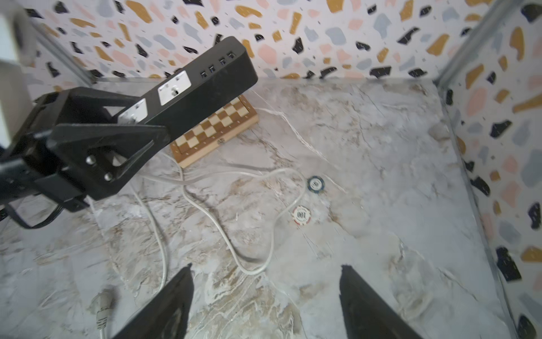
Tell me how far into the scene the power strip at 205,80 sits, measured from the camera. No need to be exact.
about 164 mm
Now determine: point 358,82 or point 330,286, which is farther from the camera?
point 358,82
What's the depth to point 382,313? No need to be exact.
about 65 mm
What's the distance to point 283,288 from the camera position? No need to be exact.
about 367 mm
